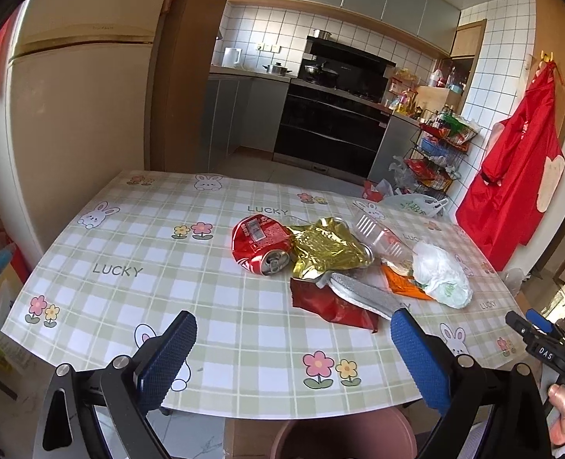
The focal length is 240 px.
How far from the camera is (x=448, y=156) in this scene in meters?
1.33

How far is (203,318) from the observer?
0.29 m

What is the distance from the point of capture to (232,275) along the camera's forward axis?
0.37 meters

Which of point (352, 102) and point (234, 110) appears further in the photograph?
point (352, 102)

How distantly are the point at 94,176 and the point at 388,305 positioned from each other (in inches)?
28.41

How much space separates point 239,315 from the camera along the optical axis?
0.31 meters

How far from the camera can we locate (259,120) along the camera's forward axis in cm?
199.9

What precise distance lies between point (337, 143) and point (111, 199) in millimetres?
1946

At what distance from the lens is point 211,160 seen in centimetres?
153.8

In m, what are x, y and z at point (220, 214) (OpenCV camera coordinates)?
(-0.131, -0.032, 0.497)

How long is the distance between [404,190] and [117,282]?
1.80 m

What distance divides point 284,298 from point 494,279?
0.70 metres

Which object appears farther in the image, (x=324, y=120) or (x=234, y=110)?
(x=324, y=120)

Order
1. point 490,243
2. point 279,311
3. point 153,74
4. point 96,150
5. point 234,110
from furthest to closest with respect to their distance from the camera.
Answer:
1. point 234,110
2. point 490,243
3. point 153,74
4. point 96,150
5. point 279,311

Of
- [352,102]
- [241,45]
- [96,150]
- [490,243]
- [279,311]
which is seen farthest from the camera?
[241,45]

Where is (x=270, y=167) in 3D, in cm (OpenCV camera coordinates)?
(-10.9, -54.0, 205.0)

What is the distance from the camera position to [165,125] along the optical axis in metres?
0.71

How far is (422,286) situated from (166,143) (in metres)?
0.88

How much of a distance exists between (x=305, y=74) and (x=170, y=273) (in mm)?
2311

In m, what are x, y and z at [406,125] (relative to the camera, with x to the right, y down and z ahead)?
(1.068, -0.925, 1.765)

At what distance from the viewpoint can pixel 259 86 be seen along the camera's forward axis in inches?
71.42

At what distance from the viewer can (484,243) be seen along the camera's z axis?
2.582ft
